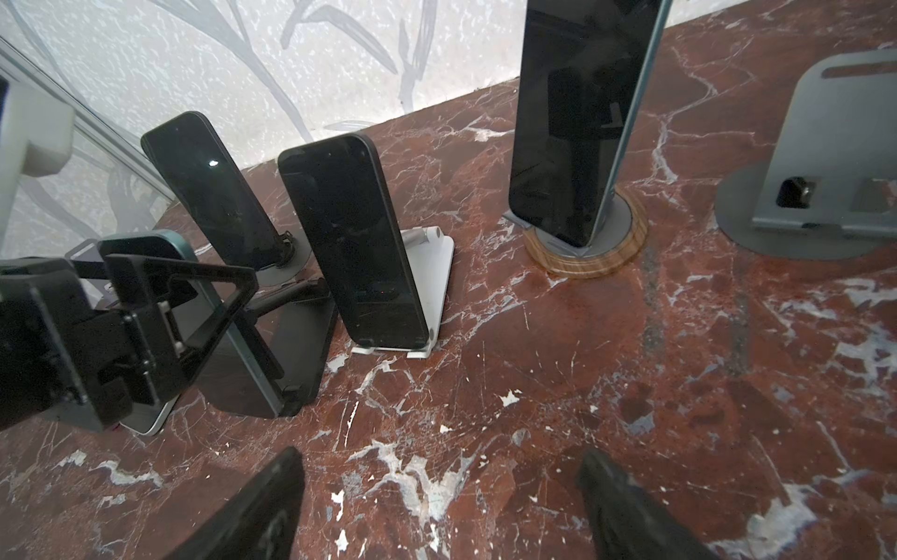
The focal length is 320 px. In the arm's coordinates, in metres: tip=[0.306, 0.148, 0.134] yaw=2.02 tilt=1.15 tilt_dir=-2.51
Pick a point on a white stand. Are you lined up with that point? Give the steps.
White stand: pixel (437, 276)
Where the gripper would land, going straight down: (514, 498)
Error right in the picture ≈ -0.042 m
Error up in the picture ≈ 0.158 m
Picture right, in the arm's axes = (cos(yaw), sin(yaw)) = (cos(2.02), sin(2.02)) = (-0.434, 0.901)
Picture up, in the arm's axes = (-sin(yaw), cos(yaw)) = (-0.901, -0.434)
Move = error right × picture right + error up × picture up = -0.042 × (-0.434, 0.901) + 0.158 × (-0.901, -0.434) = (-0.124, -0.106) m
New position = tip + move = (0.306, 0.148) + (-0.124, -0.106) = (0.182, 0.042) m
Distance to move = √((-0.124)² + (-0.106)²) = 0.163 m
Lined up (within 0.02 m)? 0.163 ≥ 0.02, so no
